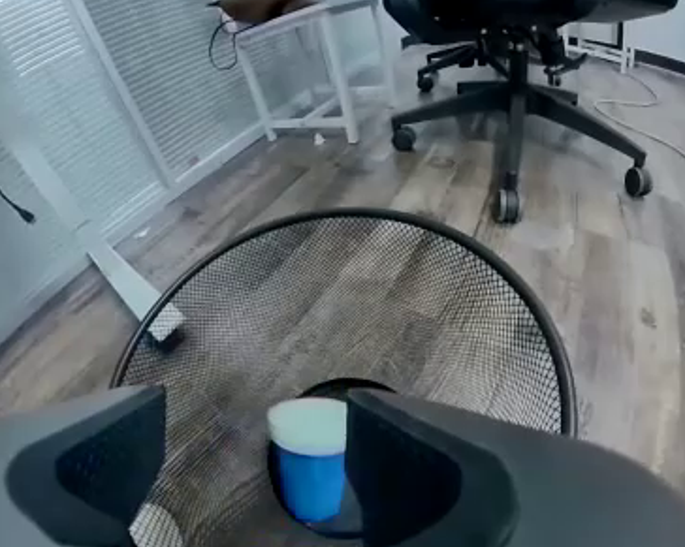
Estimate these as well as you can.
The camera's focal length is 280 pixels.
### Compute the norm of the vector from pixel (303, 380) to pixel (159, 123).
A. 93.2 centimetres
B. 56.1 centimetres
A

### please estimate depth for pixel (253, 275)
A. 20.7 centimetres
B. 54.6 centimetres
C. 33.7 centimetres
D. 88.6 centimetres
B

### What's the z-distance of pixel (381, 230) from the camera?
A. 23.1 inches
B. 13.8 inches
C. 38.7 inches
A

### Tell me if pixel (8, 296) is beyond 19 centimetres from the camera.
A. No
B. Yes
B

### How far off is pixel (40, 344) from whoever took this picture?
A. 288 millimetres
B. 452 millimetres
B

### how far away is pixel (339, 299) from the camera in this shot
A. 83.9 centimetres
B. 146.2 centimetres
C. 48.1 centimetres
C

